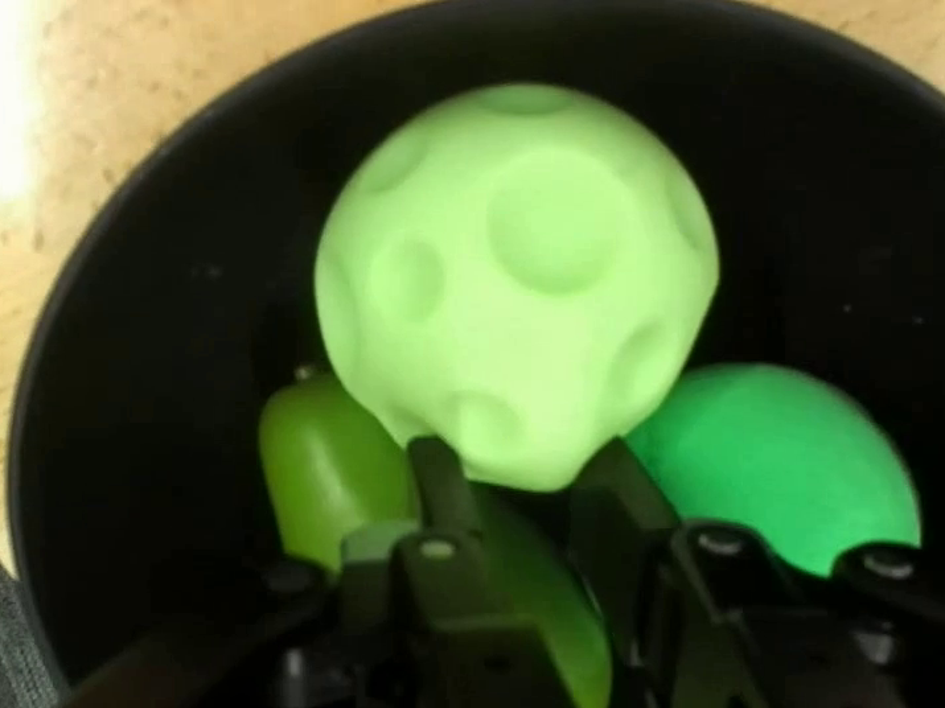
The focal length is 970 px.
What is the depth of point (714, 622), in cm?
11.0
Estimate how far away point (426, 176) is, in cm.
15.1
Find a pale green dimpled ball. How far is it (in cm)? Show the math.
Location: (516, 272)
Edge pixels: (377, 416), (656, 137)
Size in the image = sqrt((656 - 377)^2 + (416 - 137)^2) = 395 px
Actual size ≈ 6.4 cm
Depth = focal length * actual size / size in the image = 970 * 6.4 / 395 = 15.7 cm
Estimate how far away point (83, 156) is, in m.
0.21
